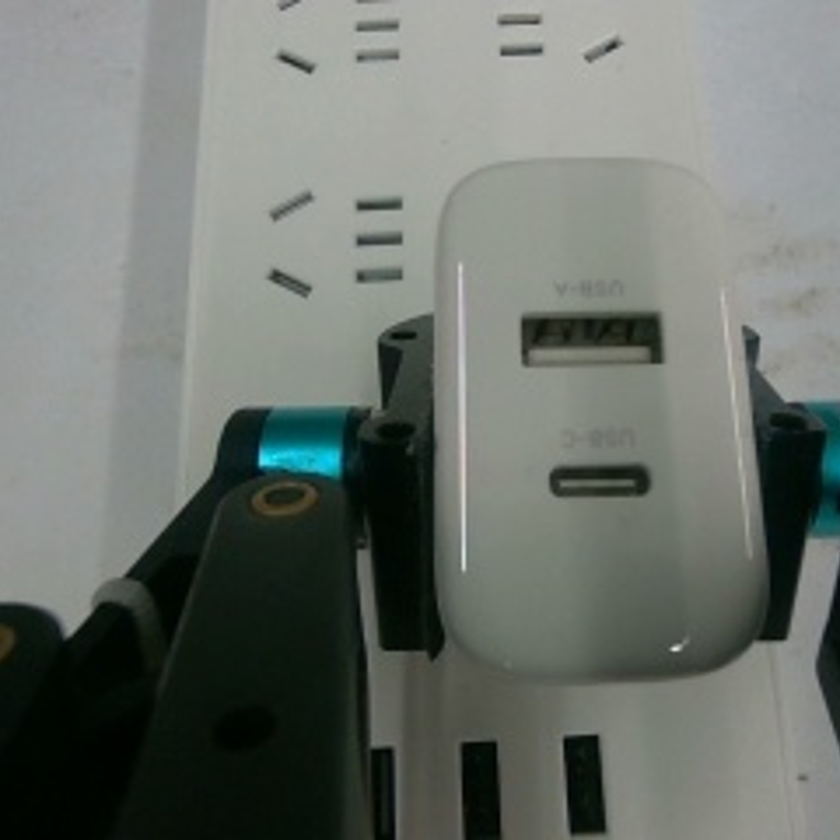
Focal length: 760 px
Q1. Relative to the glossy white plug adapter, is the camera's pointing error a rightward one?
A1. no

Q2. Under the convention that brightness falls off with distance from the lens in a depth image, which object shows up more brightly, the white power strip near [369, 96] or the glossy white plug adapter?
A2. the glossy white plug adapter

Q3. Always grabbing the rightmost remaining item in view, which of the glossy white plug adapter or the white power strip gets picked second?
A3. the white power strip

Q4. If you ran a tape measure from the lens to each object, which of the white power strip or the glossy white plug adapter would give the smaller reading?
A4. the glossy white plug adapter

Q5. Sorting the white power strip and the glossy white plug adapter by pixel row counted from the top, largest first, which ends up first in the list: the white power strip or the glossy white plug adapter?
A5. the glossy white plug adapter

